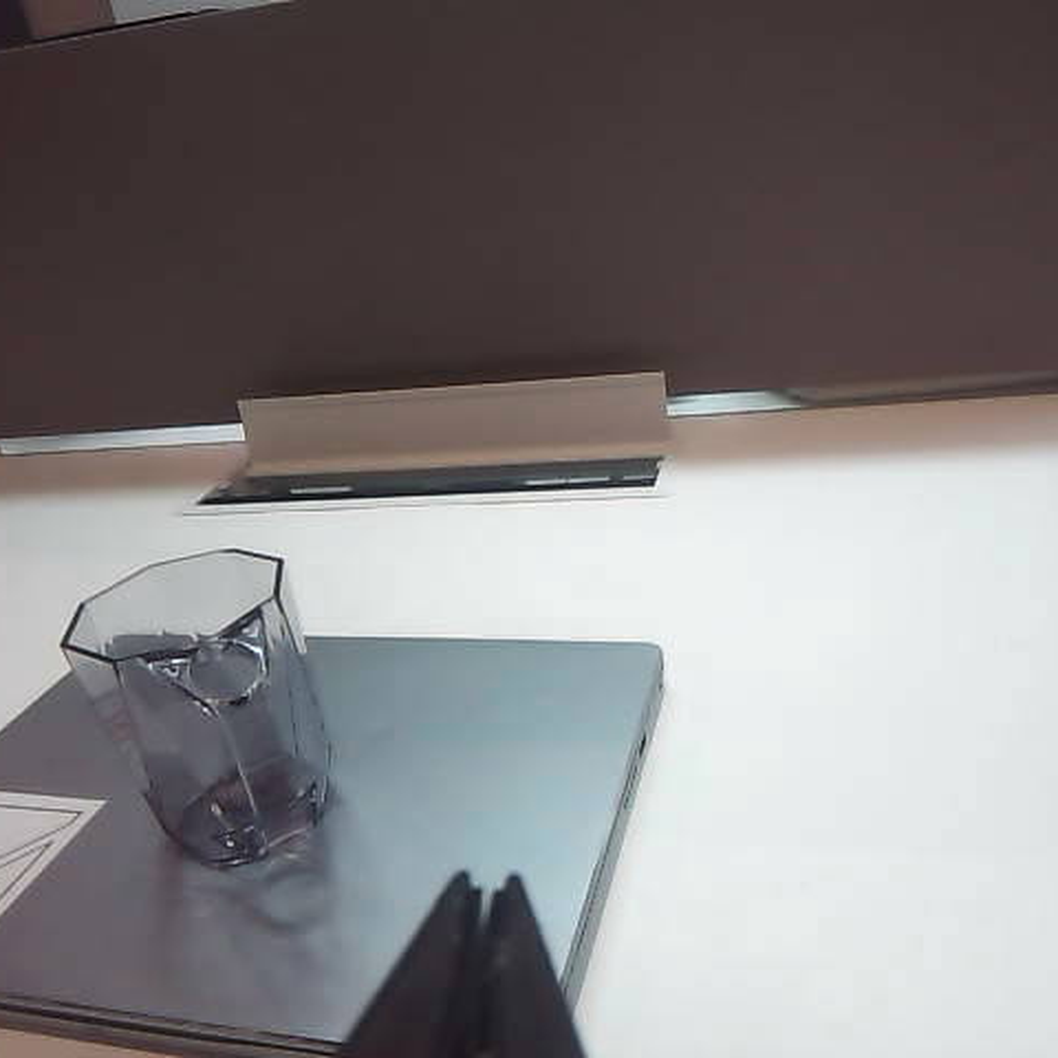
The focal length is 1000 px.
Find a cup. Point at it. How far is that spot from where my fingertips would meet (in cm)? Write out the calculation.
Where the fingertips would meet: at (489, 916), depth ≈ 9.6 cm
Cup: at (186, 655), depth ≈ 34.3 cm
Forward = object depth − fingertip depth = 34.3 − 9.6 = 24.7 cm
Right of the fingertips ≈ -12.7 cm
Down from the fingertips ≈ 0.7 cm
Distance = √(forward² + right² + down²) = √(24.7² + (-12.7)² + 0.7²) = 27.8 cm
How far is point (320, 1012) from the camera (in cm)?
32.8
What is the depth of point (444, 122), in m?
0.722
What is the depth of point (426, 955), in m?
0.086
